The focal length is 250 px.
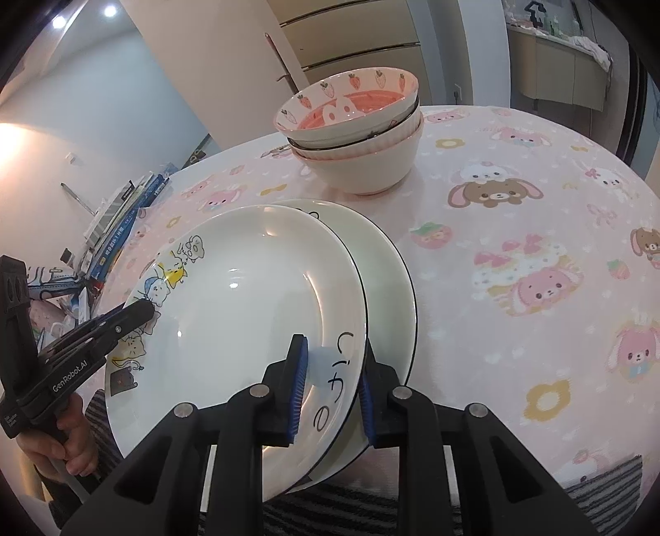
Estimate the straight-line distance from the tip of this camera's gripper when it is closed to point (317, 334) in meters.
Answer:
0.012

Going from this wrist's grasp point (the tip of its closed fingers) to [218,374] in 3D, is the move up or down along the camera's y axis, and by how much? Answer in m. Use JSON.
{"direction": "down", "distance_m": 0.032}

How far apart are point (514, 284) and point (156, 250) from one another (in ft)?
1.456

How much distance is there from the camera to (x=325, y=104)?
0.700 feet

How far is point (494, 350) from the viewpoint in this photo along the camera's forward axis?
12.4 centimetres

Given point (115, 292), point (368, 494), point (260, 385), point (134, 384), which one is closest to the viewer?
point (260, 385)

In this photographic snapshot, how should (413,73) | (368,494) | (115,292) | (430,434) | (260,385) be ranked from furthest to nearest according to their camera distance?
(413,73), (115,292), (368,494), (260,385), (430,434)

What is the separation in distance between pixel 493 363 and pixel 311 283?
0.400 ft

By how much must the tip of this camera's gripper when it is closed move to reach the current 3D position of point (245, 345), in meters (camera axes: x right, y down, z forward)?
(-0.059, 0.011, 0.036)

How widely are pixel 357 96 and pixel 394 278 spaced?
7.86 inches

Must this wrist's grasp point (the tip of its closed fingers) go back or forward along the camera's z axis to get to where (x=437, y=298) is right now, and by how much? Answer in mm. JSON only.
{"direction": "forward", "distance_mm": 26}

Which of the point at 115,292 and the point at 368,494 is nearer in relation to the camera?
the point at 368,494

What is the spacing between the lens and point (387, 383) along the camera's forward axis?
0.083 meters

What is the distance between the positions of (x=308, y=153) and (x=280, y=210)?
0.173 feet

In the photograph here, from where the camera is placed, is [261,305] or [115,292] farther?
[115,292]

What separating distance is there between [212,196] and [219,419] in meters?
0.354

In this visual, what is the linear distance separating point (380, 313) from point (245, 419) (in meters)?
0.084

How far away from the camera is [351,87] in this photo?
0.660 feet

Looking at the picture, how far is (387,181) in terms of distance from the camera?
196mm

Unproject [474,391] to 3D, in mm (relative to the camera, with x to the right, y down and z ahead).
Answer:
(83, 64, 117)

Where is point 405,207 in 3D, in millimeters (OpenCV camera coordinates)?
(65, -60, 204)

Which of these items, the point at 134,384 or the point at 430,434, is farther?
the point at 134,384

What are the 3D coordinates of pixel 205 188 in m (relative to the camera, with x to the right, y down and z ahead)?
(-0.207, -0.150, 0.369)

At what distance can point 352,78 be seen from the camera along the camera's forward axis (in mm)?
194

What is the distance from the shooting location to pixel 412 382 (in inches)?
5.24

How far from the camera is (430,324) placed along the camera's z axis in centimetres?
14.8

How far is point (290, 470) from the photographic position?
0.083 meters
